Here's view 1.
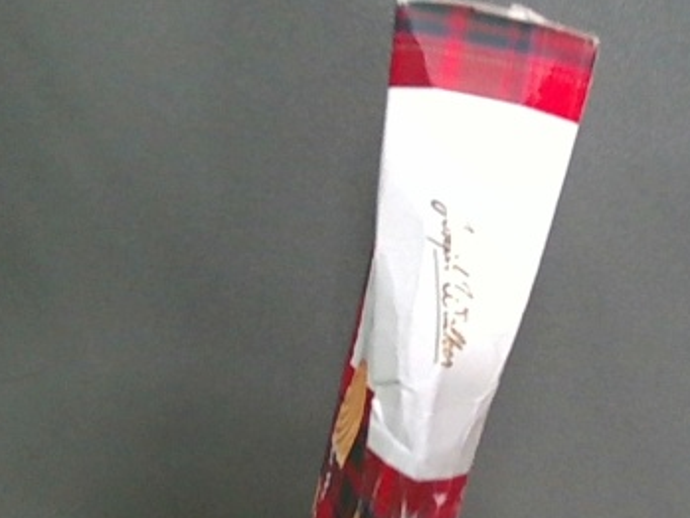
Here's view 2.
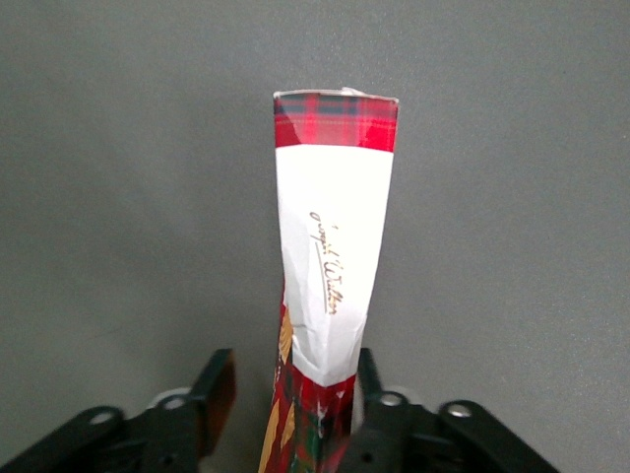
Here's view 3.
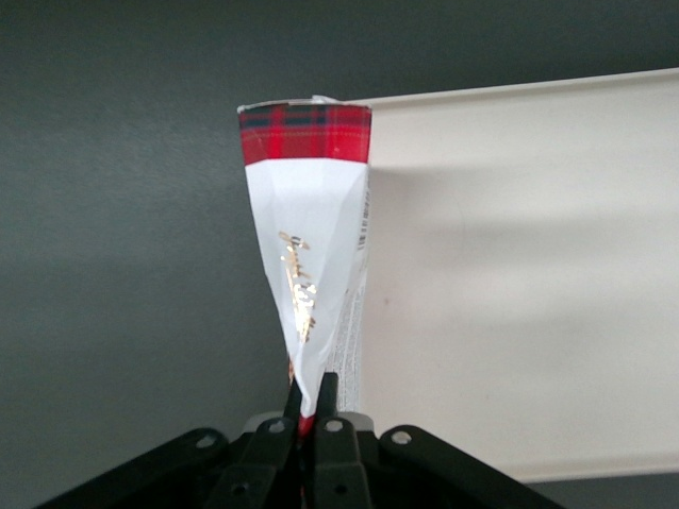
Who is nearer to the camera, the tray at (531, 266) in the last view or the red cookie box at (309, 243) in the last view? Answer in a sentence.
Looking at the tray at (531, 266) in the last view and the red cookie box at (309, 243) in the last view, what sits nearer the lens is the red cookie box.
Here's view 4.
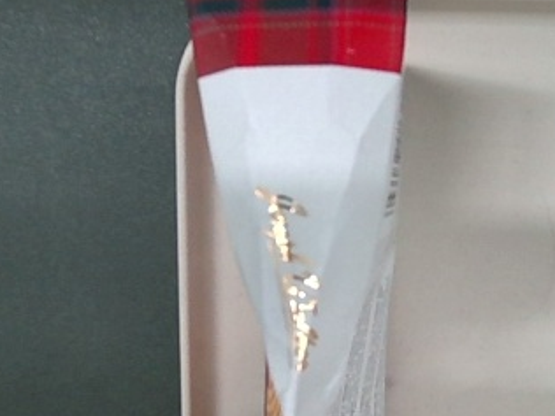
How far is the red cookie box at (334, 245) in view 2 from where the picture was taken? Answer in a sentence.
Measured from the camera, the red cookie box at (334, 245) in view 2 is 114 millimeters away.
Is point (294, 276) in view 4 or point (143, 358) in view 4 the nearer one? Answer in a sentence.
Comparing how far point (294, 276) in view 4 and point (143, 358) in view 4 are from the camera, the nearer is point (294, 276) in view 4.
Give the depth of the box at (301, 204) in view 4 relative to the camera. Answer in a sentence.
The estimated depth of the box at (301, 204) in view 4 from the camera is 126 millimeters.
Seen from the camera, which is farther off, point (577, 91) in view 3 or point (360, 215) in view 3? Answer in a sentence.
Given point (577, 91) in view 3 and point (360, 215) in view 3, the farther one from the lens is point (577, 91) in view 3.
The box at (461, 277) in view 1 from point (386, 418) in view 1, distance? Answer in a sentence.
The Euclidean distance from the box at (461, 277) in view 1 to point (386, 418) in view 1 measures 31 millimeters.
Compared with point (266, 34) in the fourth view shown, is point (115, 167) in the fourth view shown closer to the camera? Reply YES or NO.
NO
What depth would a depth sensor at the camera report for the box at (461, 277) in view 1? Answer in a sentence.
The image puts the box at (461, 277) in view 1 at a depth of 140 millimeters.
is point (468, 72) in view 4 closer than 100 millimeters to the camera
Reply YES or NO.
NO
